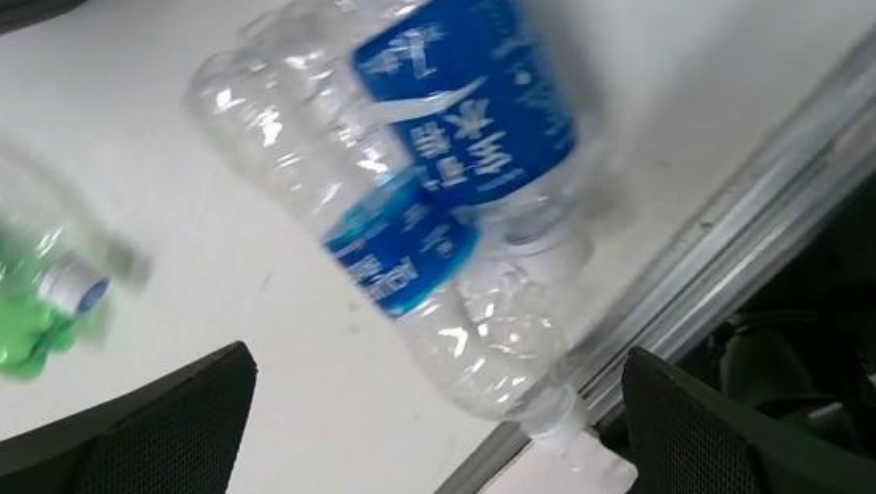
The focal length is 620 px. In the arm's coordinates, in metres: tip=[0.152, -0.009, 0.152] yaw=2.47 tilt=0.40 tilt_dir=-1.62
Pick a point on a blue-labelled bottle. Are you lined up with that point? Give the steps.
Blue-labelled bottle: at (438, 40)
Going straight down, the gripper lands at: (504, 201)
Error right in the image ≈ -0.023 m
Error up in the image ≈ 0.053 m
Image right, in the arm's axes = (cos(yaw), sin(yaw)) = (cos(2.47), sin(2.47)) = (-0.783, 0.622)
Image up, in the arm's axes = (-sin(yaw), cos(yaw)) = (-0.622, -0.783)
Move = error right × image right + error up × image up = -0.023 × (-0.783, 0.622) + 0.053 × (-0.622, -0.783) = (-0.015, -0.056) m
Goal = tip + move = (0.152, -0.009) + (-0.015, -0.056) = (0.137, -0.065) m
Distance to move = √((-0.015)² + (-0.056)²) = 0.058 m
Lined up (within 0.02 m)? 0.058 ≥ 0.02, so no
